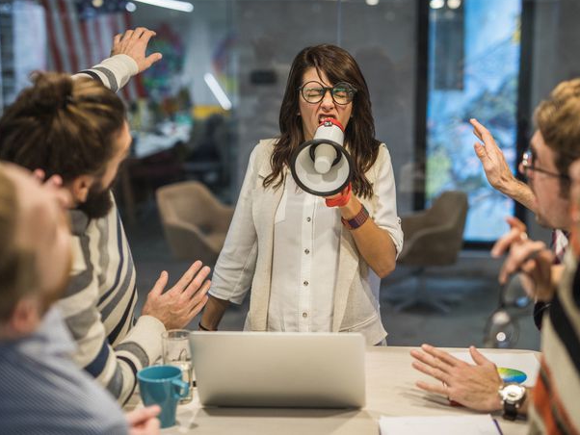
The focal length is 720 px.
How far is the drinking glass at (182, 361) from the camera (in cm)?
177.9
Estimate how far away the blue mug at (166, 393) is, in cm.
161.2
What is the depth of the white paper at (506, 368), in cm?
203.7
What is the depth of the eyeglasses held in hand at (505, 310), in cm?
155.9
